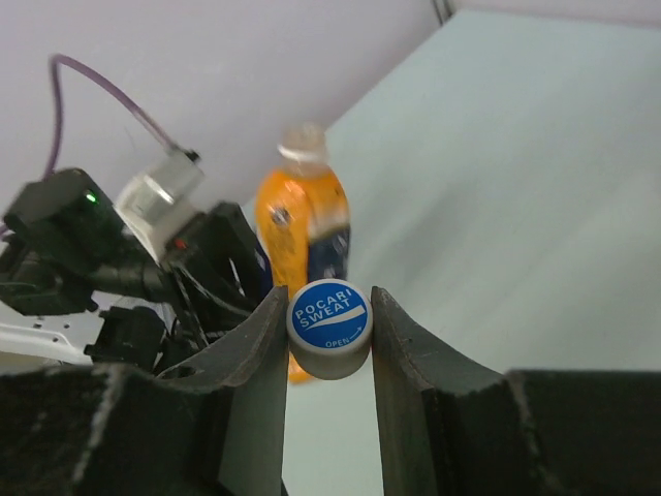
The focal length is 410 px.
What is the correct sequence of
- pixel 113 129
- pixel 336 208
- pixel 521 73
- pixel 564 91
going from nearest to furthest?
pixel 336 208 → pixel 564 91 → pixel 521 73 → pixel 113 129

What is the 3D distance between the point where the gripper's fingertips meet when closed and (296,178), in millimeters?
125

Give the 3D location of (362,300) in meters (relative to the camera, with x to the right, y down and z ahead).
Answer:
(0.009, 0.017, 0.136)

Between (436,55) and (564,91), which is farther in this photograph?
(436,55)

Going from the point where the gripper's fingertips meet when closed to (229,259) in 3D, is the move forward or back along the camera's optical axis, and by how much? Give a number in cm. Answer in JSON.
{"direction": "forward", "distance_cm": 20.5}

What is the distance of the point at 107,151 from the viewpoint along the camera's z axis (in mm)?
682

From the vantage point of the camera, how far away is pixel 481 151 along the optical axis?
0.547 m

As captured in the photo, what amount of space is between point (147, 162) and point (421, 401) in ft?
2.515

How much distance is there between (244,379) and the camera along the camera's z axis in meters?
0.075

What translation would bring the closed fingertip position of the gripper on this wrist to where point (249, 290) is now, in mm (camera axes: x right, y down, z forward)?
(-76, 20, 214)

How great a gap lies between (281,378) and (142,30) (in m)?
0.684

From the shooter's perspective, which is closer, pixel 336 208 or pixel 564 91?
pixel 336 208

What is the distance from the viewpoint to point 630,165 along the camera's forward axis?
0.426 metres

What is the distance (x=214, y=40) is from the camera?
667 millimetres

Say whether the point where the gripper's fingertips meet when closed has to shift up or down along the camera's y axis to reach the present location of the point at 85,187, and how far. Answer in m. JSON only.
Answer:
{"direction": "up", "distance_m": 0.065}

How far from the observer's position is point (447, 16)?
0.805m

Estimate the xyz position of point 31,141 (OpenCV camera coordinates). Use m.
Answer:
(-0.477, -0.172, 0.627)

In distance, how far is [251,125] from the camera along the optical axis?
30.28 inches

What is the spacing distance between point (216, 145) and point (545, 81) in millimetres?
556

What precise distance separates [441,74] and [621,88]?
11.06 inches

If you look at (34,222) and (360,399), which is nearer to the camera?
(34,222)

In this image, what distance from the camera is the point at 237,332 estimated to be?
101 mm

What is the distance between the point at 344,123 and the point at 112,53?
1.296ft

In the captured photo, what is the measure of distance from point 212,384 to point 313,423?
41.9cm

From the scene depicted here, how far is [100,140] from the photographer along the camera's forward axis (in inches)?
26.30

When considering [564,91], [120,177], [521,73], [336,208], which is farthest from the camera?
[120,177]

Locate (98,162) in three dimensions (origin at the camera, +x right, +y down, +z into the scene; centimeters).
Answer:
(-40.4, -15.0, 68.4)
